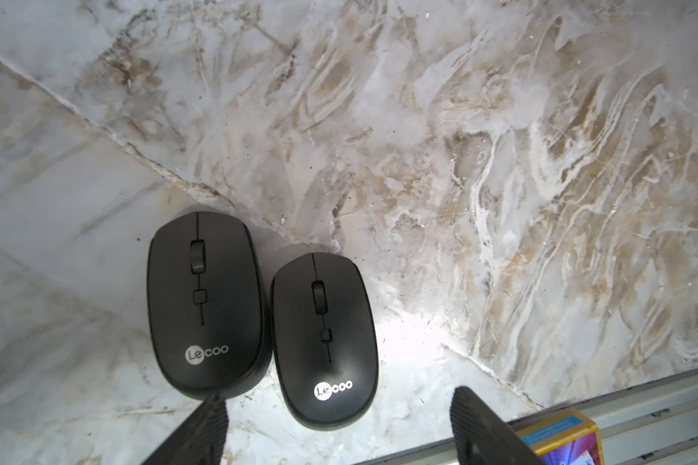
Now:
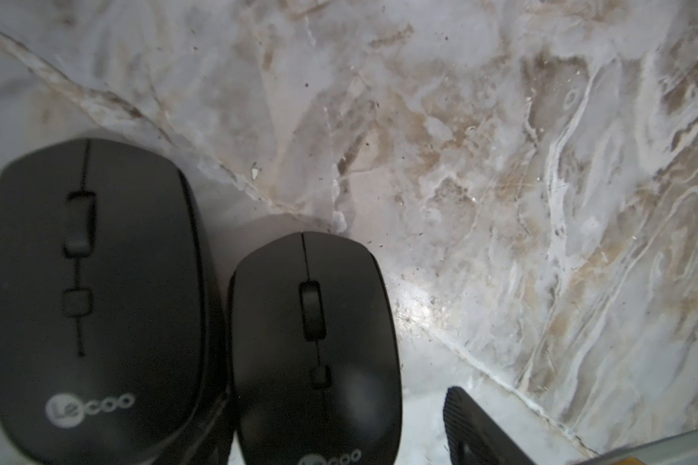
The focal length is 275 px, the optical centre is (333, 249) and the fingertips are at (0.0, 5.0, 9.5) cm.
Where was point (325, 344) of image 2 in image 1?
[327, 316]
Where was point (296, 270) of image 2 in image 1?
[309, 275]
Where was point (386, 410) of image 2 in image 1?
[367, 357]
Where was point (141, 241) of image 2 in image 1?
[228, 263]
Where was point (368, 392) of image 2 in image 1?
[355, 345]
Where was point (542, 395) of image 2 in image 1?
[491, 360]
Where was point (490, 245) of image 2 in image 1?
[437, 255]
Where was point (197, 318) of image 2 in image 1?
[257, 305]
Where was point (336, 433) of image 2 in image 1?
[336, 370]
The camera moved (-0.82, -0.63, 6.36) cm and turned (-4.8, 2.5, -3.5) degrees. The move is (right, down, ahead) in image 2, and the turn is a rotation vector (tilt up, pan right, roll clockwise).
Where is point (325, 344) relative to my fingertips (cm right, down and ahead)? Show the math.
Same point in image 1: (327, 316)
Lens distortion: small
Corrected for the turn = (327, 316) rotated by (4.8, -2.5, 3.5) degrees = (312, 291)
Disparity in y = 291 - 344 = -53 px
Pixels from centre = 291 - 249 = 42 px
Depth = (focal length * move down - pixels from centre * move ahead) / disparity = (275 * (-0.63) - 42 * 6.36) / (-53) = (-173.25 - 267.12) / (-53) = -440.37 / (-53) = 8.3 cm
Right of the camera: about -0.3 cm
Down from the camera: about 2.7 cm
From the fingertips = (right, down, depth) - fingertips = (-0.3, 2.7, 8.3) - (0.0, 5.0, 9.5) = (-0.3, -2.3, -1.2) cm
Between the fingers? no
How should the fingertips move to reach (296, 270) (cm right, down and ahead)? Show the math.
Same point in image 1: (309, 275)
Lens distortion: small
Corrected for the turn = (309, 275) rotated by (4.8, -2.5, 3.5) degrees = (296, 250)
Disparity in y = 250 - 270 = -20 px
Pixels from centre = 250 - 249 = 1 px
Depth = (focal length * move down - pixels from centre * move ahead) / disparity = (275 * (-0.63) - 1 * 6.36) / (-20) = (-173.25 - 6.36) / (-20) = -179.61 / (-20) = 9.0 cm
Right of the camera = (x - centre x) * depth / focal length = (296 - 333) * 9.0 / 275 = -1.2 cm
Down from the camera = (y - centre y) * depth / focal length = (270 - 249) * 9.0 / 275 = 0.7 cm
From the fingertips = (right, down, depth) - fingertips = (-1.2, 0.7, 9.0) - (0.0, 5.0, 9.5) = (-1.2, -4.3, -0.5) cm
Between the fingers? no
